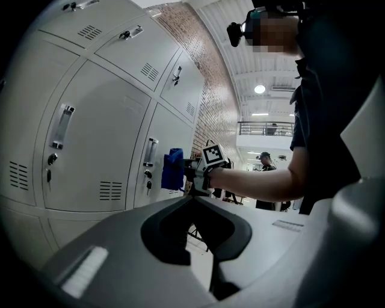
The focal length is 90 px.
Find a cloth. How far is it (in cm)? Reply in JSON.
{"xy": [172, 169], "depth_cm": 33.4}
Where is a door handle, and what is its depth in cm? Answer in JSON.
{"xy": [150, 151], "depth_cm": 32.2}
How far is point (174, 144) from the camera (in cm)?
42.5
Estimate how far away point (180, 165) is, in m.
0.330
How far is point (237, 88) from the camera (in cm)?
367.9
